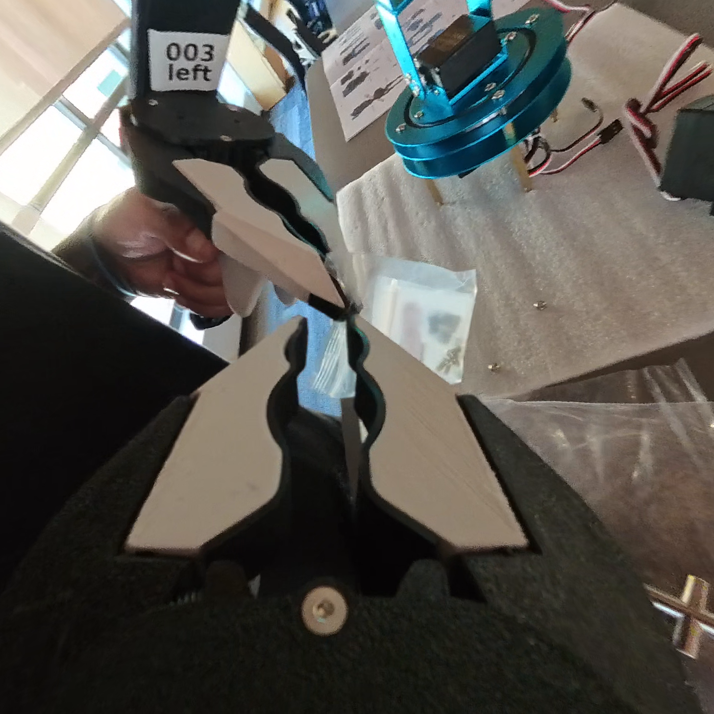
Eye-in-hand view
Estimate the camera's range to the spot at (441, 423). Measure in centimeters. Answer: 8.8 cm, roughly.
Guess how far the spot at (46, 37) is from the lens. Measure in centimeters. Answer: Estimated at 205.9 cm.
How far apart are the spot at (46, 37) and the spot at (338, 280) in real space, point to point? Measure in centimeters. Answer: Looks like 308.3 cm.
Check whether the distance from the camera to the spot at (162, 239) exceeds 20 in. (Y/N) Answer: N
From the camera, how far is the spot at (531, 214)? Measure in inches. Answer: The spot at (531, 214) sits about 11.1 in away.
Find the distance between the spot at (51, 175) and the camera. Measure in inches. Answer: Its depth is about 78.5 in.
